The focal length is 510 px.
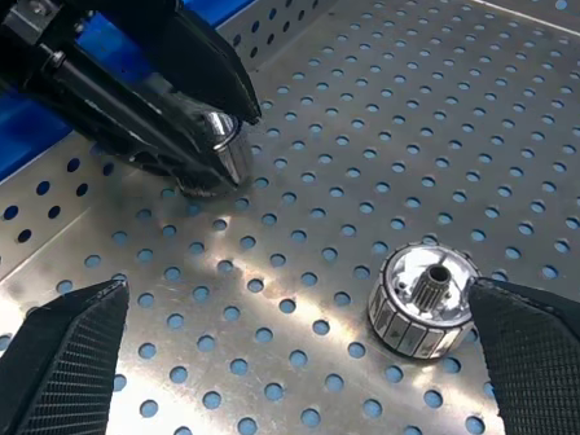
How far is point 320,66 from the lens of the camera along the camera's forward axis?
0.308 metres

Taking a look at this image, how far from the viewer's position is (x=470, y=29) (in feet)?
1.141

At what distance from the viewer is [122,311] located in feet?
0.315

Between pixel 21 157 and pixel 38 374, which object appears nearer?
pixel 38 374

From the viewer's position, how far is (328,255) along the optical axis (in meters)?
0.227

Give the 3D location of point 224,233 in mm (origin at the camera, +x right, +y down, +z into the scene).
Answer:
(-30, 7, 227)

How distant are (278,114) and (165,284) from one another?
0.118 metres

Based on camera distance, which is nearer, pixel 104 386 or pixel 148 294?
pixel 104 386

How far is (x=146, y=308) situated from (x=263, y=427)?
6.6cm

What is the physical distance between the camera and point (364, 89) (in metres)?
0.297

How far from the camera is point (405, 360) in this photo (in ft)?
0.651

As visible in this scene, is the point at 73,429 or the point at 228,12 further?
the point at 228,12

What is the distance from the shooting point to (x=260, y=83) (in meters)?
0.293

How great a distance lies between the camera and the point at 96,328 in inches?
3.15

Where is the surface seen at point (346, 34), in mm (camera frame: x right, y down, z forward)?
(35, -115, 331)

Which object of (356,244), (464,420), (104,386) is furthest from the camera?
(356,244)

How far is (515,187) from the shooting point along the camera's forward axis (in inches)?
10.20

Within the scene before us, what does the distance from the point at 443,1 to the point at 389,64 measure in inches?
3.55

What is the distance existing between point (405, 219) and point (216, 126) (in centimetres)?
9.6

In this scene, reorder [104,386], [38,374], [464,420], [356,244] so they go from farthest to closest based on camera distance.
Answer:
[356,244], [464,420], [104,386], [38,374]

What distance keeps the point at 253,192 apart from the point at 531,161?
0.143 meters

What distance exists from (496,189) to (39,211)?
0.209 m

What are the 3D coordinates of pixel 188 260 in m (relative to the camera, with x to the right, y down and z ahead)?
(-0.044, 0.019, 0.217)
